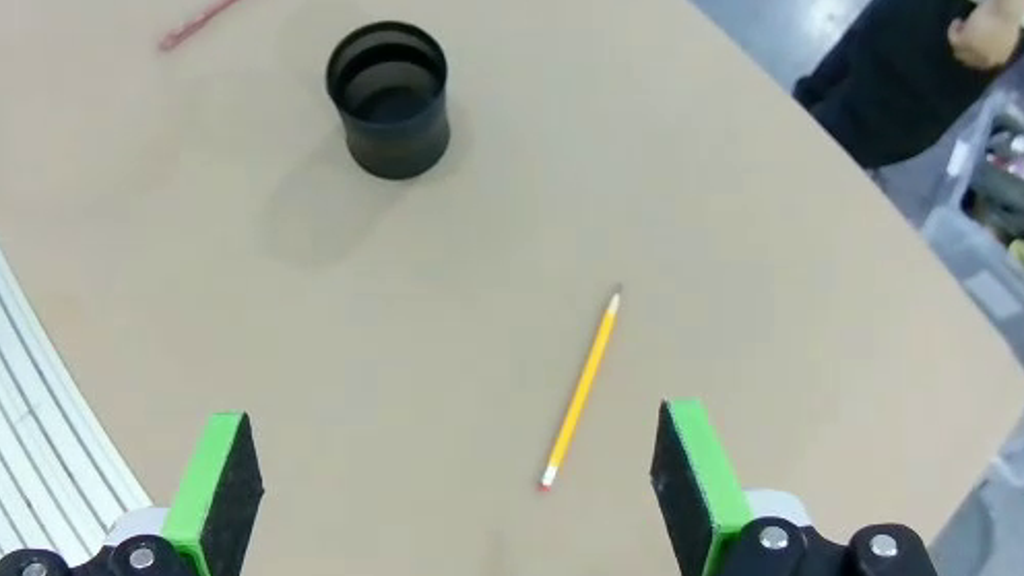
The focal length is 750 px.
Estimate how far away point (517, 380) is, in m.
0.525
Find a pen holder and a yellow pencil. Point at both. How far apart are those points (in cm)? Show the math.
Pen holder: at (387, 75), depth: about 54.9 cm
Yellow pencil: at (612, 312), depth: about 53.5 cm
Difference across the image: about 23.9 cm
Depth difference = 54.9 - 53.5 = 1.4 cm
Total distance = sqrt(difference across the image^2 + depth difference^2) = sqrt(23.9^2 + 1.4^2) = 23.9 cm
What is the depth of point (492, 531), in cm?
49.2
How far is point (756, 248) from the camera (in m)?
0.550
